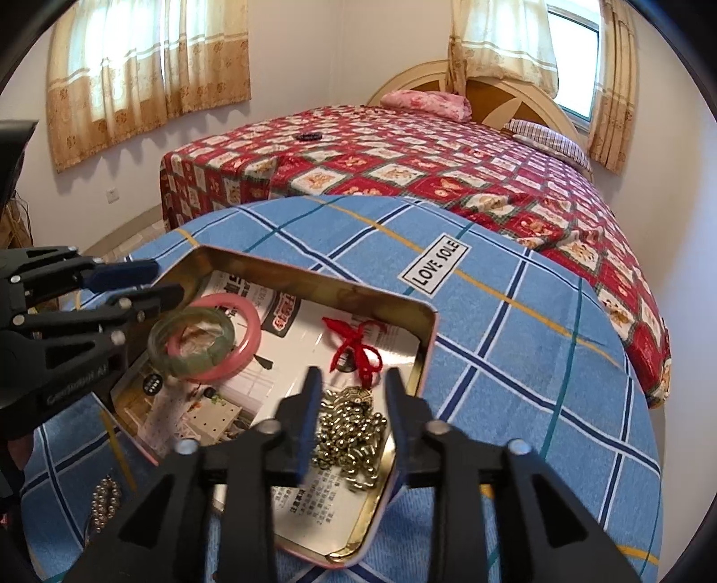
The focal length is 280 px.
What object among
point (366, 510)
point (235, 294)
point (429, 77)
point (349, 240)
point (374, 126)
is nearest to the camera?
point (366, 510)

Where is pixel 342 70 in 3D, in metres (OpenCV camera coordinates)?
(-0.075, -2.256, 1.916)

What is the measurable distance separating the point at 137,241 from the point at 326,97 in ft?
7.129

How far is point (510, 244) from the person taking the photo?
0.929ft

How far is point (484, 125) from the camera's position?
1.569 metres

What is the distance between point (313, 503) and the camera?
12.0 centimetres

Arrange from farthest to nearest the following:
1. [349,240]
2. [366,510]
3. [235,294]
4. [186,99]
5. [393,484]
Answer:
[186,99]
[349,240]
[235,294]
[366,510]
[393,484]

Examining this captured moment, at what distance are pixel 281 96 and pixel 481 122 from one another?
1674 mm

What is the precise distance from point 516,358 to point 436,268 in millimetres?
114

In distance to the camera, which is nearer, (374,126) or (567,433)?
(567,433)

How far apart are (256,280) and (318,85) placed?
277.1 cm

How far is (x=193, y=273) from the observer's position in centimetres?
21.2

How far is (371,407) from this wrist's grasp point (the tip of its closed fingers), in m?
0.041

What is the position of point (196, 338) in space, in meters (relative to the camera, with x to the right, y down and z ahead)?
(-0.122, 0.026, 0.193)

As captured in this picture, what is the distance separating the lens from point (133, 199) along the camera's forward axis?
135.0 centimetres

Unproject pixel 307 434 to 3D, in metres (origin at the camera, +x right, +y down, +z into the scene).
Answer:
(-0.013, 0.041, 0.080)

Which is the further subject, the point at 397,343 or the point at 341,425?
the point at 397,343

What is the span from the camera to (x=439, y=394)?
17.0 cm

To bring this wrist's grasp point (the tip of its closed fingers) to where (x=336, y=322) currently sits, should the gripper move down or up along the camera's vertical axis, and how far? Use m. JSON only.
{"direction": "up", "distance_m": 0.025}

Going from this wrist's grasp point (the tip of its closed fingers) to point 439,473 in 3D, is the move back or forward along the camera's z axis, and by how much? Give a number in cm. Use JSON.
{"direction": "back", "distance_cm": 6.7}

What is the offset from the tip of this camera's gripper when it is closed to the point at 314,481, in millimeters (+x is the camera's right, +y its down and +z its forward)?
(-21, 61, 1)

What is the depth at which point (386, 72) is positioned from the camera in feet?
5.682

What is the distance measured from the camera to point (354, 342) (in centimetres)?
18.0

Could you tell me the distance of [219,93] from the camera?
4.447ft

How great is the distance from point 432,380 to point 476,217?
277 millimetres

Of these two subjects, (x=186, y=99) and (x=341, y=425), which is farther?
(x=186, y=99)

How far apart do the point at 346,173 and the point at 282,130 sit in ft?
2.067
